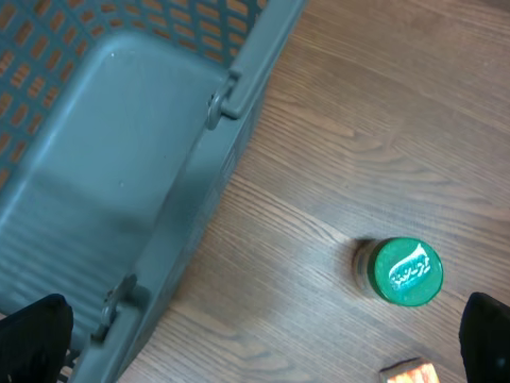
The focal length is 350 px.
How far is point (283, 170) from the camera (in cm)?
43.2
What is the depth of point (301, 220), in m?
0.42
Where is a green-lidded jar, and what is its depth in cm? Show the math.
Location: (396, 262)
Edge pixels: (398, 237), (398, 304)
Apparent span = 304 − 237 = 67 px
Physical span ≈ 6.2 cm
Depth = focal length × physical span / apparent span = 350 × 6.2 / 67 = 32.4 cm
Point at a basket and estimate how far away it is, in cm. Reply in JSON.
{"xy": [89, 99], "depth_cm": 44.4}
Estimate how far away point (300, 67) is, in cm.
45.7
